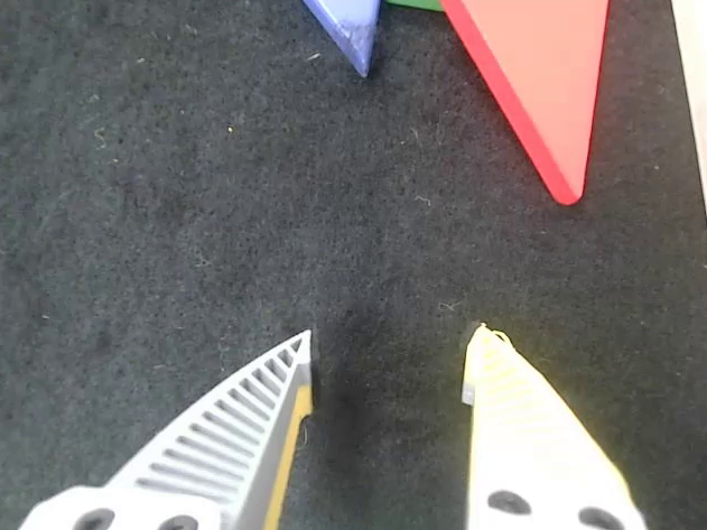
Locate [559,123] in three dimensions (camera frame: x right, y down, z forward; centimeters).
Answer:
(5.4, -3.7, 13.4)

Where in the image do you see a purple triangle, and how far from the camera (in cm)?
(347, 24), 13.8 cm

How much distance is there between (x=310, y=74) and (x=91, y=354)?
9.8 centimetres

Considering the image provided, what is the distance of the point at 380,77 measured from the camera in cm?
14.4

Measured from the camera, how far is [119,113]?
144 millimetres

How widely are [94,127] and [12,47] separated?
37 millimetres

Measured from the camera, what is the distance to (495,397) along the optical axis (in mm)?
103

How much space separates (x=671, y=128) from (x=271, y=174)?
11.1 centimetres

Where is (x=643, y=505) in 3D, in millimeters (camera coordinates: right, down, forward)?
(74, 61, 132)

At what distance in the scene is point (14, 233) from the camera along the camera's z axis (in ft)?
0.46

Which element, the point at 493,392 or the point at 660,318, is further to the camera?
the point at 660,318

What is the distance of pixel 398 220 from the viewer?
140 mm

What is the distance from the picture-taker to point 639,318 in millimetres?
136

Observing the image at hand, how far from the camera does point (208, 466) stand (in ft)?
0.27

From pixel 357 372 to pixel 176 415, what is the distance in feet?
0.16

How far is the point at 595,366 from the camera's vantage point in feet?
0.44

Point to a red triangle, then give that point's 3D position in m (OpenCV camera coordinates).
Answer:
[535, 73], at (0.046, -0.049, 0.131)

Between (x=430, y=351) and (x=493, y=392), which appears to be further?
(x=430, y=351)
